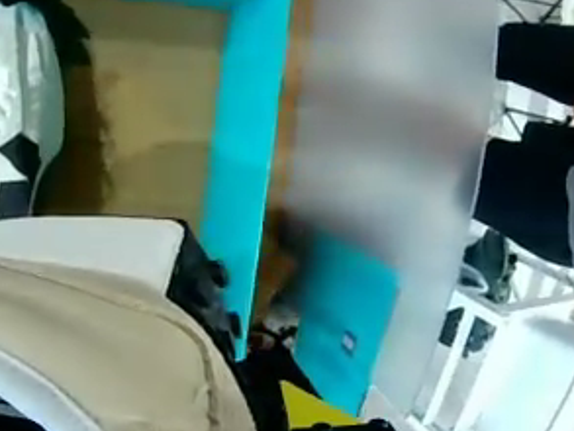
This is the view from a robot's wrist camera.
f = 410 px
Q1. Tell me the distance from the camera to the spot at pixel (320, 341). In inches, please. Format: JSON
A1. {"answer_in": 43.7}

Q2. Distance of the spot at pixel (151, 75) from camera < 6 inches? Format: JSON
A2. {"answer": false}

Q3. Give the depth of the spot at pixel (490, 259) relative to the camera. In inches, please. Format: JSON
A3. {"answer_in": 55.0}

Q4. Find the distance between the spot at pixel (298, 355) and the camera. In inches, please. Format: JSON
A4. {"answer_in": 47.9}

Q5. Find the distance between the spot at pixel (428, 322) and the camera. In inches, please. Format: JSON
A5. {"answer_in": 29.7}

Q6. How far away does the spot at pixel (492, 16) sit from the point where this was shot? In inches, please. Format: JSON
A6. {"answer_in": 22.4}

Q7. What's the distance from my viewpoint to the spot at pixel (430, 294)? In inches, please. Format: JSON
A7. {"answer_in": 29.8}

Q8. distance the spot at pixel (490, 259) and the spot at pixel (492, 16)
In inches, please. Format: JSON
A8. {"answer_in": 41.1}

